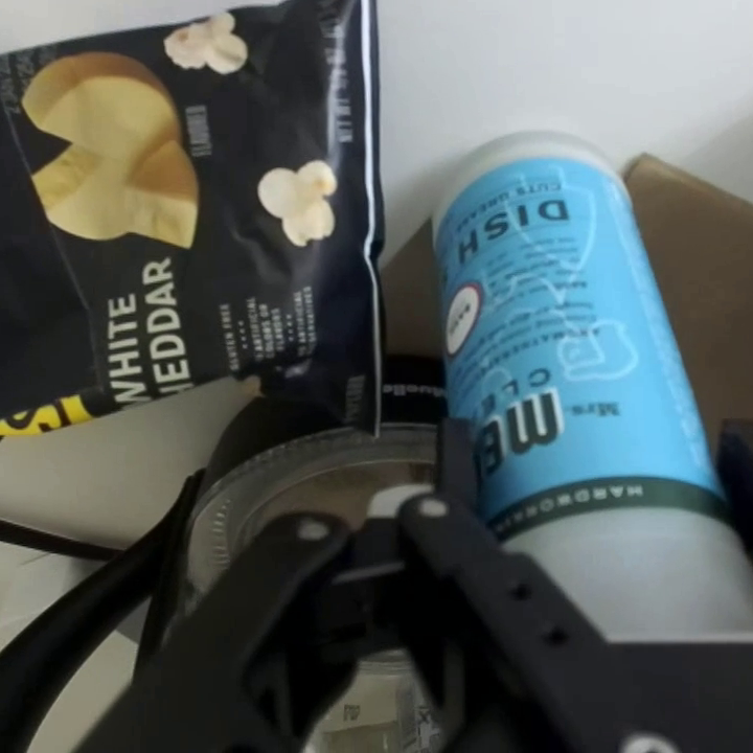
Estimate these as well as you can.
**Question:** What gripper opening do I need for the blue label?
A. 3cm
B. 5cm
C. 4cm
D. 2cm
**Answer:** B

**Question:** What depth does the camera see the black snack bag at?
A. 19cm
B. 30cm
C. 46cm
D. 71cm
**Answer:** A

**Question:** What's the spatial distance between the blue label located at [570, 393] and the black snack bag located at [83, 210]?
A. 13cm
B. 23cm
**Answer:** A

